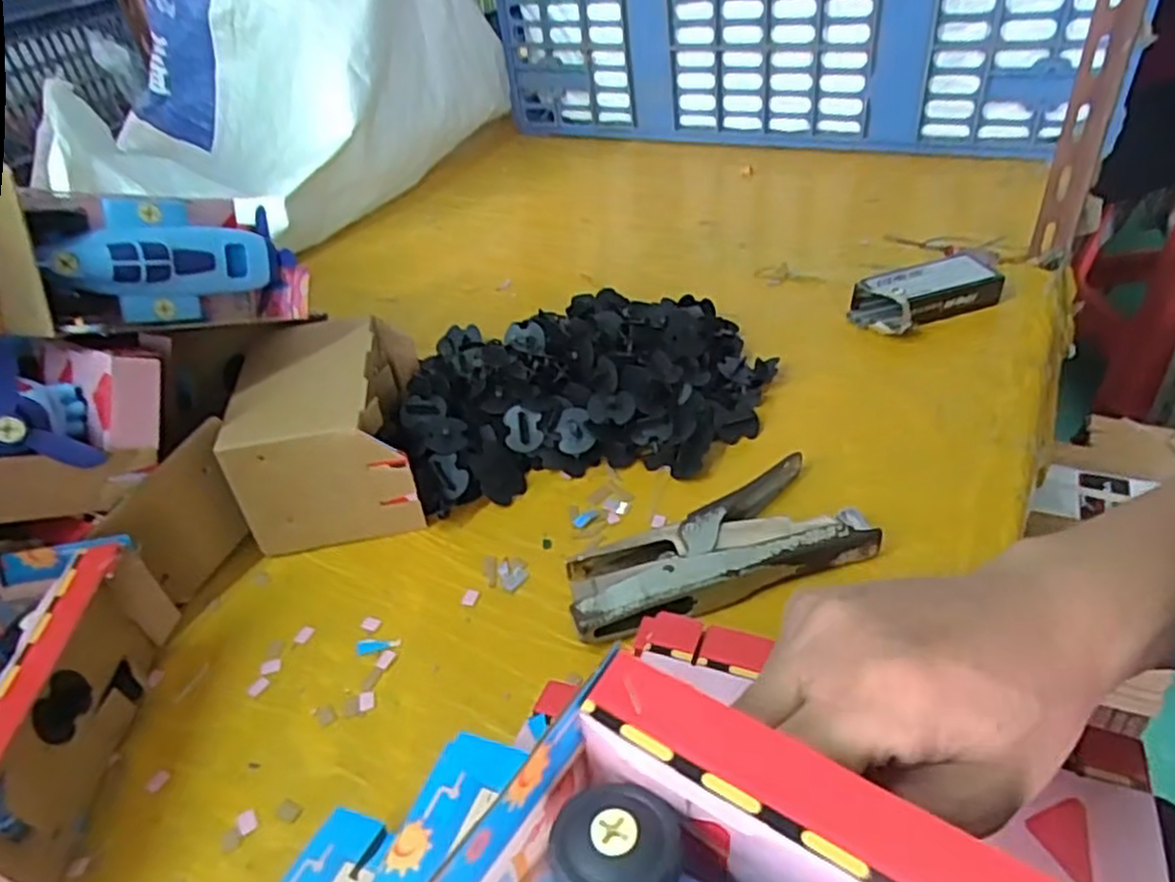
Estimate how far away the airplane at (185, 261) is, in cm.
48.1
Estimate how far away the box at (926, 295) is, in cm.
63.4
